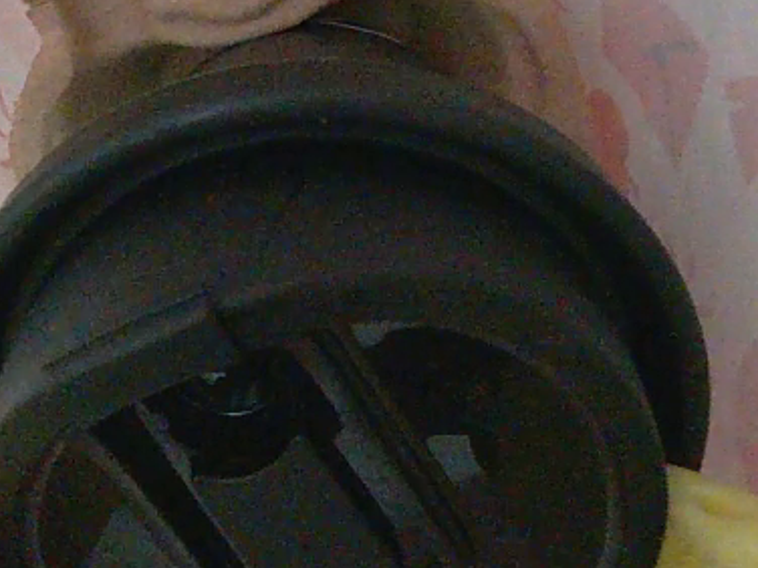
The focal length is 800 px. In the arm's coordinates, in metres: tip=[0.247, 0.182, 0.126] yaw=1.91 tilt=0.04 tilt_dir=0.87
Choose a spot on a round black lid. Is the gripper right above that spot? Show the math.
Round black lid: pixel (317, 365)
Going straight down, the gripper lands at: (321, 508)
Error right in the picture ≈ 0.000 m
Error up in the picture ≈ 0.029 m
Picture right, in the arm's axes = (cos(yaw), sin(yaw)) = (cos(1.91), sin(1.91)) = (-0.333, 0.943)
Picture up, in the arm's axes = (-sin(yaw), cos(yaw)) = (-0.943, -0.333)
Move = error right × picture right + error up × picture up = 0.000 × (-0.333, 0.943) + 0.029 × (-0.943, -0.333) = (-0.027, -0.010) m
Goal = tip + move = (0.247, 0.182) + (-0.027, -0.010) = (0.220, 0.172) m
Length of the move = √((-0.027)² + (-0.010)²) = 0.029 m
Lined up (within 0.02 m)? 0.029 ≥ 0.02, so no
